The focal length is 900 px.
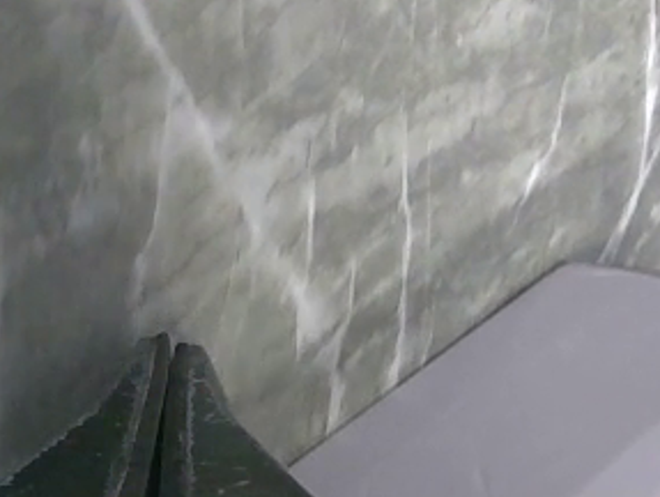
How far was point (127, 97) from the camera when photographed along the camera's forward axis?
0.469ft

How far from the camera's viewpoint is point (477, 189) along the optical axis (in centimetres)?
19.6

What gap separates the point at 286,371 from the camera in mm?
172

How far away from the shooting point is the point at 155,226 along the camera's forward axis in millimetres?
150

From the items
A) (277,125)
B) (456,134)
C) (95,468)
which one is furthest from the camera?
(456,134)

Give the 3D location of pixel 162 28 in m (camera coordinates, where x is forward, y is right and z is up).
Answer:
(0.145, -0.027, 0.036)

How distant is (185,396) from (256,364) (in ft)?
0.178

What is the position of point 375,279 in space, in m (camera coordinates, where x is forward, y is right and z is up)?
(0.183, 0.009, -0.006)

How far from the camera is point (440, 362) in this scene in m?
0.194

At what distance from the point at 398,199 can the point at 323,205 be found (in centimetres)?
1.9

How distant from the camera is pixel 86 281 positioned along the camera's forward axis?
5.66 inches

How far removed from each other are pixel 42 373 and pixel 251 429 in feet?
0.146

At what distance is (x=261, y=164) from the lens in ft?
0.529

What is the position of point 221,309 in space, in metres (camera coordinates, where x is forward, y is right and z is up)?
(0.161, -0.020, -0.011)

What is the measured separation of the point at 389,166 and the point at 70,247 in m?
0.068

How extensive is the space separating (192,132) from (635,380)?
0.309 ft

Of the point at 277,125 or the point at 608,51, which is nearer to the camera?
the point at 277,125

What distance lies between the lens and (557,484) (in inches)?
6.26

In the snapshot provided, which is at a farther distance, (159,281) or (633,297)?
(633,297)

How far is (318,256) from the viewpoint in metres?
0.173

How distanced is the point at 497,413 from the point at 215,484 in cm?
10.0

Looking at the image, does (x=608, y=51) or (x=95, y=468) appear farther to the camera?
(x=608, y=51)

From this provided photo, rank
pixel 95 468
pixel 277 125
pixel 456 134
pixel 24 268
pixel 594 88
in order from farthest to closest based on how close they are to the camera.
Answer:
pixel 594 88 > pixel 456 134 > pixel 277 125 > pixel 24 268 > pixel 95 468
